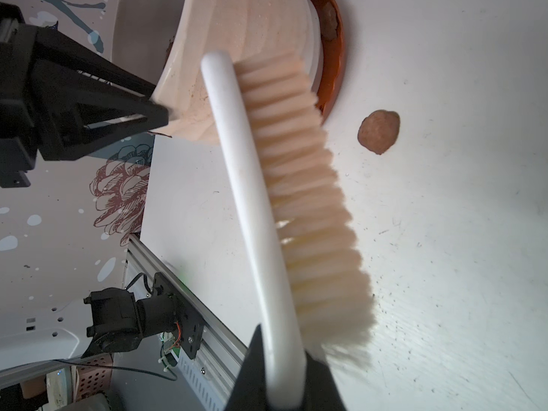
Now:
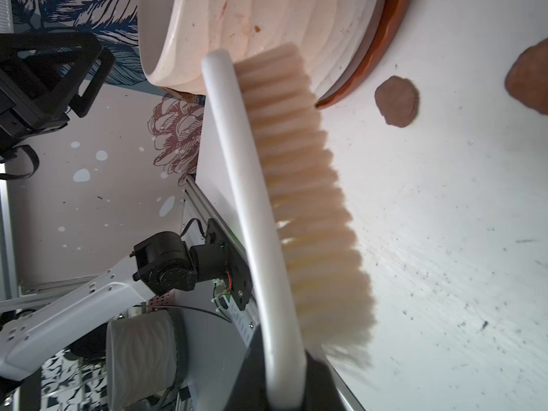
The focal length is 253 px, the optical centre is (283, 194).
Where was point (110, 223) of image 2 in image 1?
[36, 295]
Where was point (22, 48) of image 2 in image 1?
moved
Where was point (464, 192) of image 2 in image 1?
[346, 208]
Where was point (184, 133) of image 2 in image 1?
[128, 193]
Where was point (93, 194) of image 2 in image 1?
[19, 263]
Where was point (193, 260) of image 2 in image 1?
[139, 313]
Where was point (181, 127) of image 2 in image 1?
[125, 187]
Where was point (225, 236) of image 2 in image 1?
[174, 287]
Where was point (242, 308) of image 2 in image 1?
[192, 356]
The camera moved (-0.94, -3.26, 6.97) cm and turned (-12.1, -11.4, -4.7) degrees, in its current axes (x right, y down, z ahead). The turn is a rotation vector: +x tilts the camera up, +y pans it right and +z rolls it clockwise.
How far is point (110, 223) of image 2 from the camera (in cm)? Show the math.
In image 1: (36, 295)
Lens distortion: small, but non-square pixels can throw off triangulation
Depth ≈ 65.9 cm
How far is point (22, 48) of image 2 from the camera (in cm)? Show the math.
In image 1: it moved, so can't triangulate
Depth ≈ 20.2 cm
